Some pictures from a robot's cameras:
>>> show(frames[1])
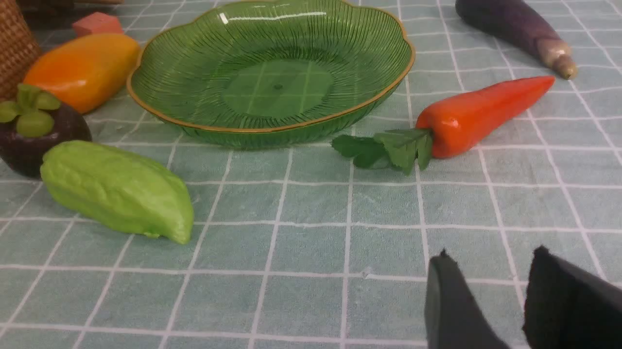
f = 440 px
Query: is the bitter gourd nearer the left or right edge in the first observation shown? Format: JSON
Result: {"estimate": "left"}
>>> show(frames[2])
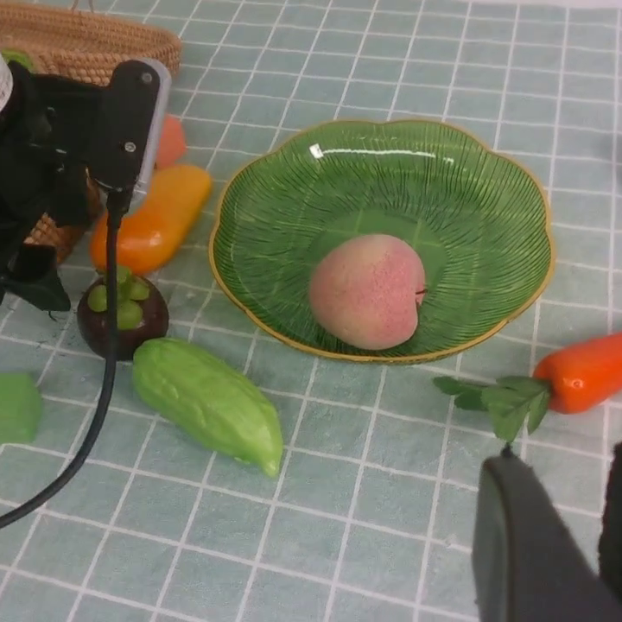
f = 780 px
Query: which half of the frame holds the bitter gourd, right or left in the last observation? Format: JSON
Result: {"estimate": "left"}
